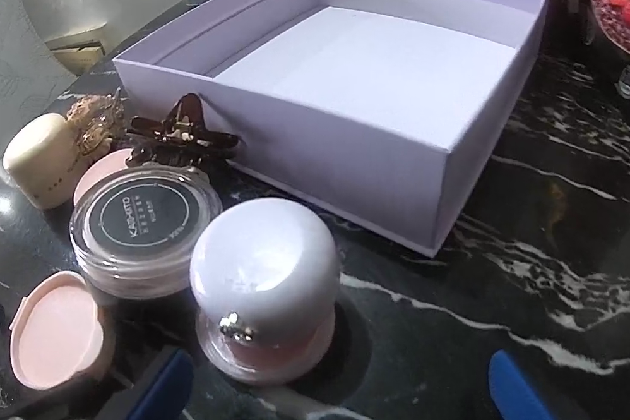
the white domed jar located at (264, 283) distance from viewpoint = 4 in
the white domed jar located at (264, 283) width (real) = 2 in
